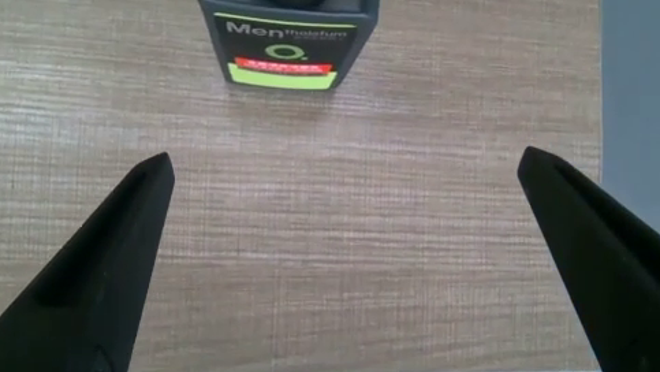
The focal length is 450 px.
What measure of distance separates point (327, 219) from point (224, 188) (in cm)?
5.8

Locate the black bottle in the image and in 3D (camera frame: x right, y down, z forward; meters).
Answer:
(290, 11), at (-0.013, -0.058, 0.147)

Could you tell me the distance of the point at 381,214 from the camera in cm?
24.8

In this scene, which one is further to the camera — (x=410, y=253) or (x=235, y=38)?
(x=410, y=253)

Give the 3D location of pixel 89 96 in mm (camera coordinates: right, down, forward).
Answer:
(-126, -47, 227)

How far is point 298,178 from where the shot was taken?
24.3 cm

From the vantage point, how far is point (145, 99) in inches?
9.12

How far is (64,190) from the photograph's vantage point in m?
0.222

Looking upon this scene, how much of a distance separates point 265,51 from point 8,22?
0.487ft

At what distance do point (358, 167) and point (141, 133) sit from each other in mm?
118

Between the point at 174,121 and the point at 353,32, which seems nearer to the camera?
the point at 353,32

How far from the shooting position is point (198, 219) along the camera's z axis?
0.764 ft

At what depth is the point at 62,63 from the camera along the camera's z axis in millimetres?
225

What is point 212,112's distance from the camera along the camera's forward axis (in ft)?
0.779

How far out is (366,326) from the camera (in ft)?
0.790

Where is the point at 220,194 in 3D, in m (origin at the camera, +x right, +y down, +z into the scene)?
(-0.059, 0.005, 0.236)

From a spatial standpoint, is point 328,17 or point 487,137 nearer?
point 328,17

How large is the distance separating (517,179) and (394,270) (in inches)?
3.54
